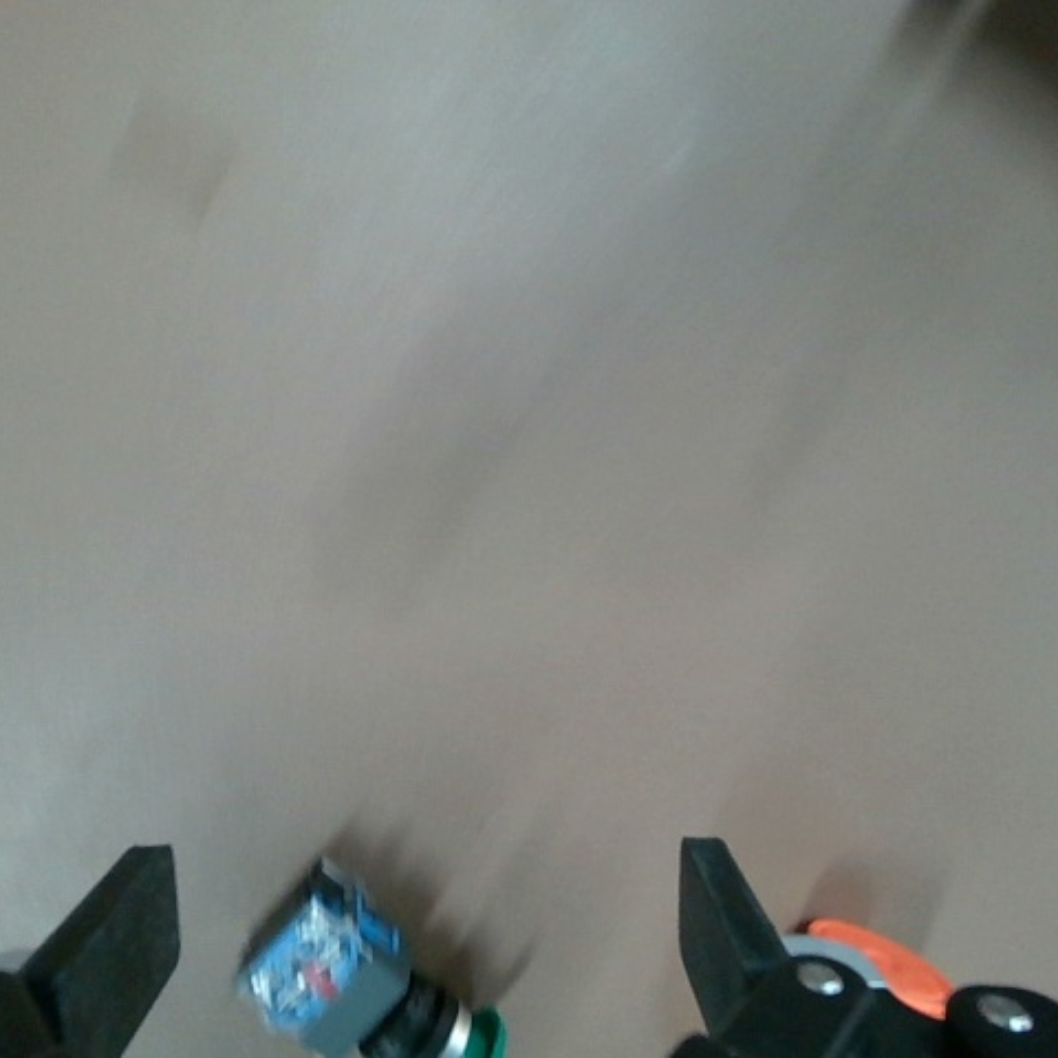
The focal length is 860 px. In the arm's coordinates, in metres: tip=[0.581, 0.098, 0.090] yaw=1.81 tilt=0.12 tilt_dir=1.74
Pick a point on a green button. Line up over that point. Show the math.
Green button: at (351, 984)
Where the gripper would land: (416, 712)
Gap right in the image ≈ -0.020 m
Gap up in the image ≈ -0.067 m
Image right, in the arm's axes = (cos(yaw), sin(yaw)) = (cos(1.81), sin(1.81)) = (-0.237, 0.972)
Image up, in the arm's axes = (-sin(yaw), cos(yaw)) = (-0.972, -0.237)
Move = gap right × image right + gap up × image up = -0.020 × (-0.237, 0.972) + (-0.067) × (-0.972, -0.237) = (0.070, -0.004) m
New position = tip + move = (0.581, 0.098) + (0.070, -0.004) = (0.651, 0.094) m
Length of the move = √(0.070² + (-0.004)²) = 0.070 m
Lined up to begin with (within 0.02 m)? 0.070 ≥ 0.02, so no
